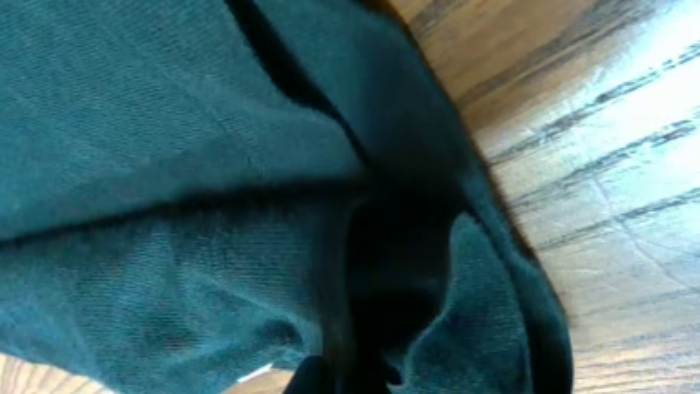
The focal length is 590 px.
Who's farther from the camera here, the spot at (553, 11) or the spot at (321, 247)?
the spot at (321, 247)
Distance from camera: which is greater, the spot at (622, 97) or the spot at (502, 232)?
the spot at (502, 232)
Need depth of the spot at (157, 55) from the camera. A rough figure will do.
about 91mm
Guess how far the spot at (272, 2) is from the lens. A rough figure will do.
about 75mm
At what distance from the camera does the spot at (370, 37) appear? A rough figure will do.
about 74mm
